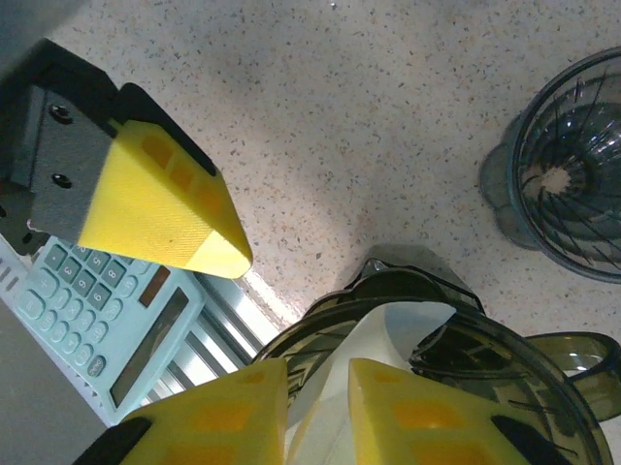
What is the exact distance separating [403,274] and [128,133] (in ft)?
0.401

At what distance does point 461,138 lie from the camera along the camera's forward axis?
0.255 meters

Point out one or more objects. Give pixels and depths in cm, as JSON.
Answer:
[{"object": "pale blue calculator", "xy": [92, 310], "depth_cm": 28.8}, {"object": "white coffee filter", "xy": [374, 334], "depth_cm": 9.2}]

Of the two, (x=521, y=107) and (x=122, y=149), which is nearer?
(x=122, y=149)

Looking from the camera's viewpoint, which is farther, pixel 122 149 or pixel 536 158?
pixel 536 158

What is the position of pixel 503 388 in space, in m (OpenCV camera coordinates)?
(0.059, 0.047, 0.116)

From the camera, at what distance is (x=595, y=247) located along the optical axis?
0.625 feet

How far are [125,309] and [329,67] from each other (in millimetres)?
231

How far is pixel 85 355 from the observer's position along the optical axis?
0.284 meters

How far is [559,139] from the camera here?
21.5 centimetres

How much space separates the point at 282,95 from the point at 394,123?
8.3 cm

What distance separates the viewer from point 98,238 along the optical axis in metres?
0.135

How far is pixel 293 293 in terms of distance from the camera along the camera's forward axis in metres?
0.284

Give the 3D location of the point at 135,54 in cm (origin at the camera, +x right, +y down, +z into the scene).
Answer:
(-13.8, -14.2, 29.4)

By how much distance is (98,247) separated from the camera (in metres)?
0.138

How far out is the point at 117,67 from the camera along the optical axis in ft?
0.975

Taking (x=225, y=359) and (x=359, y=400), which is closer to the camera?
(x=359, y=400)

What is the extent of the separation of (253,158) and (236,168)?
0.051 feet
